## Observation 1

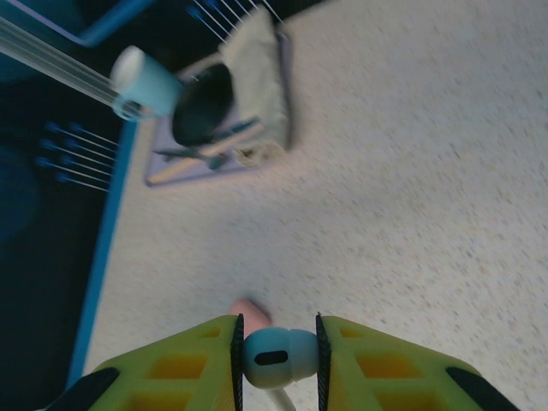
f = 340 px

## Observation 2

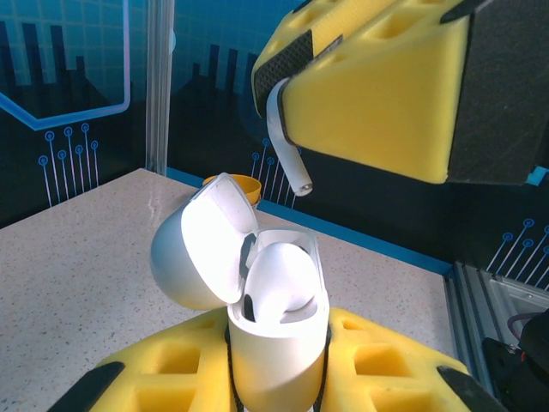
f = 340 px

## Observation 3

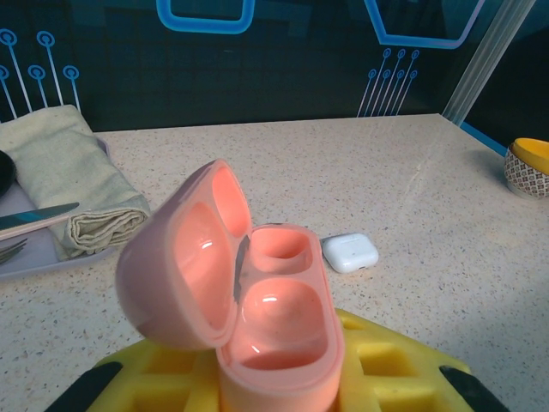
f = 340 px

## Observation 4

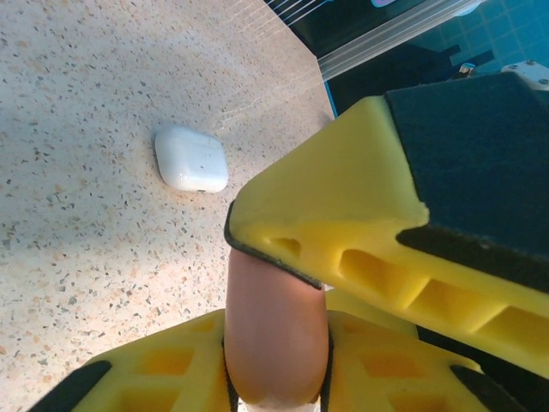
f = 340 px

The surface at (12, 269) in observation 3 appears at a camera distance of 29.4 cm.
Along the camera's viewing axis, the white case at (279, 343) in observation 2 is 6.1 cm out.
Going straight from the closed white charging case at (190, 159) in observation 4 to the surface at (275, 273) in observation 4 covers 16.9 cm.
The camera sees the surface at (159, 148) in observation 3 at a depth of 48.2 cm.
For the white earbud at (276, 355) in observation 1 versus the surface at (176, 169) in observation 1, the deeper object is the surface at (176, 169) in observation 1.
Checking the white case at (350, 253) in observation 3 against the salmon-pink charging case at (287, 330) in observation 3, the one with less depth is the salmon-pink charging case.
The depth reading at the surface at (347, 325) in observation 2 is 7.7 cm.
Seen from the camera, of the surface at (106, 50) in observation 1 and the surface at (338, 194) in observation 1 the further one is the surface at (106, 50) in observation 1.
